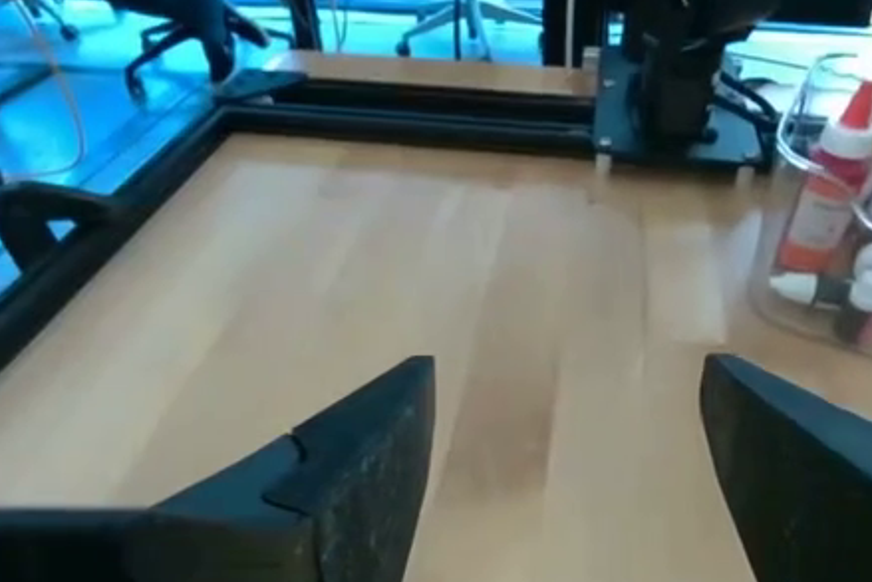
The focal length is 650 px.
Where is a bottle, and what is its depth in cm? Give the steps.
Location: (843, 147)
Edge pixels: (802, 271), (867, 81)
Span in pixels = sqrt((867 - 802)**2 + (271 - 81)**2) = 201 px
True span ~ 10.6 cm
Distance = focal length * true span / span in pixels = 650 * 10.6 / 201 = 34.3 cm
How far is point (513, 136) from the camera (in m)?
0.509
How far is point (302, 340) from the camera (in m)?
0.355
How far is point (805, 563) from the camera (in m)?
0.077
